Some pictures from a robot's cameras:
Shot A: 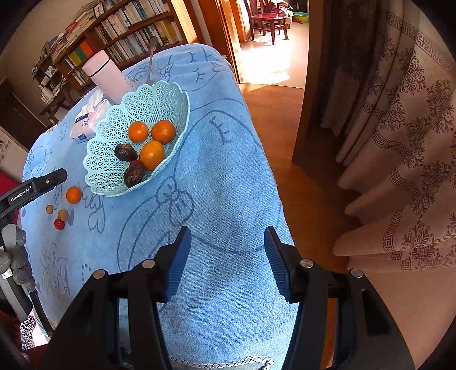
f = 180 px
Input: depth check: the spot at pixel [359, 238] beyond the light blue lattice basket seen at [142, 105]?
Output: yep
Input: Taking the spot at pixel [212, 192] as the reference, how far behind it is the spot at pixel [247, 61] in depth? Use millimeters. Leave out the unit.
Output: 1383
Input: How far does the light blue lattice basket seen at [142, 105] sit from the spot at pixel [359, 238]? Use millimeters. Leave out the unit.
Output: 764
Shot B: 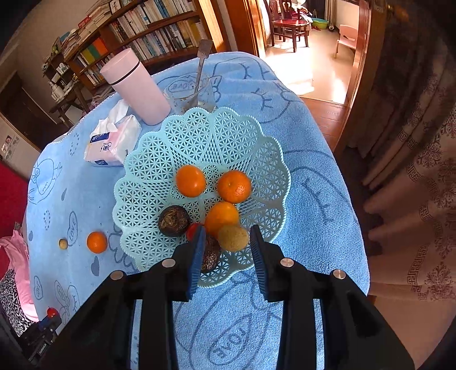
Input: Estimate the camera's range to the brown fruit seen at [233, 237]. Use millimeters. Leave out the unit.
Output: 163
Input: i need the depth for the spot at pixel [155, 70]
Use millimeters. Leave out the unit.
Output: 1158
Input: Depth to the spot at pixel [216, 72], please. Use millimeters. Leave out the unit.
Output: 310
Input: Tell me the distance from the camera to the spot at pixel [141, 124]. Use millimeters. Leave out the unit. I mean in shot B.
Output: 322
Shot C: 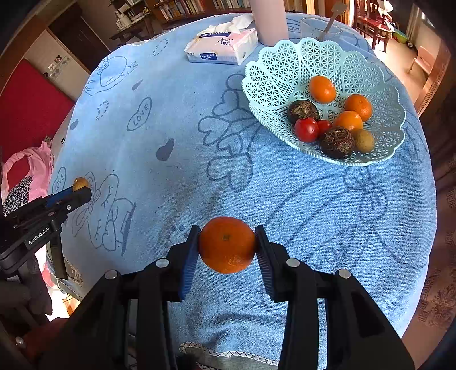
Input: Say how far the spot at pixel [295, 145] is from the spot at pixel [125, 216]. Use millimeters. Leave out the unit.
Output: 254
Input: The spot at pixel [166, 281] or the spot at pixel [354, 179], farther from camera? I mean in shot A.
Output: spot at pixel [354, 179]
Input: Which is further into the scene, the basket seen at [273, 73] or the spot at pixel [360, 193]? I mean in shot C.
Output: basket seen at [273, 73]
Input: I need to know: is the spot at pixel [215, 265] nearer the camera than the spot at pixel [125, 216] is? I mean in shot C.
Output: yep
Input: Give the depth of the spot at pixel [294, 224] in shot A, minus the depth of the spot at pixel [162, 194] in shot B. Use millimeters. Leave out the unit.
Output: 559
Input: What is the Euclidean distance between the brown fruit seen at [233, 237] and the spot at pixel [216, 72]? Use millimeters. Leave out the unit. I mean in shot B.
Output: 324
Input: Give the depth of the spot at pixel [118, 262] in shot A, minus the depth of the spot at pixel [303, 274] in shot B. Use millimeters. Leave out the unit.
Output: 153
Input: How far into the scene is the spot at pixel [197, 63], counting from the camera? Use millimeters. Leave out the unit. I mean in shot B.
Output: 332
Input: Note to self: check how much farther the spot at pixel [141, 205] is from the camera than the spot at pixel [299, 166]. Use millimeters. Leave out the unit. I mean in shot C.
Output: 49
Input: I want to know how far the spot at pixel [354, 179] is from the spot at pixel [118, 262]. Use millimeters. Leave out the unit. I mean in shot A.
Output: 914
